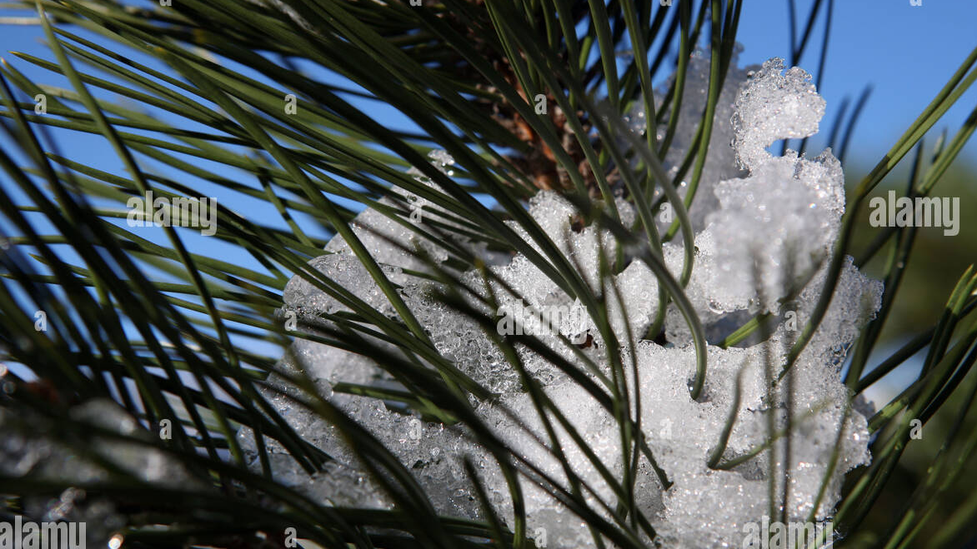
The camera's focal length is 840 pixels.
Along the viewing direction, how far away is the melting snow clump at <678, 431>?
11.5 centimetres
